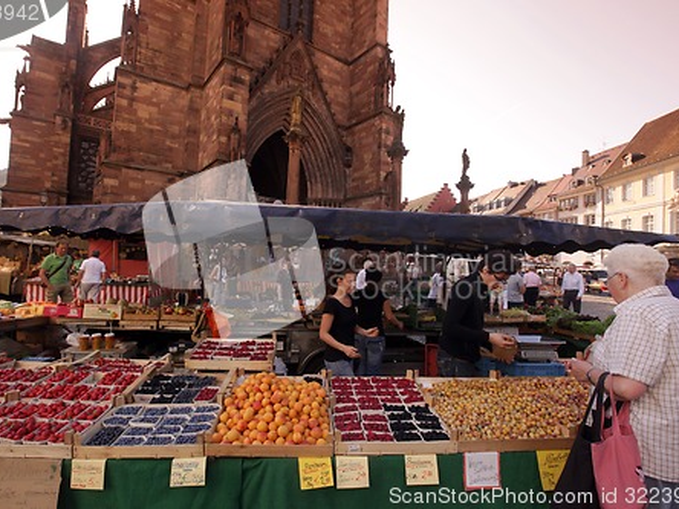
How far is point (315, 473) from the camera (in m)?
2.562
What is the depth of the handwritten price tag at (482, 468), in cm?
268.9
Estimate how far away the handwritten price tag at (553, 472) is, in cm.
276.2
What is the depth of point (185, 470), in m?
2.512
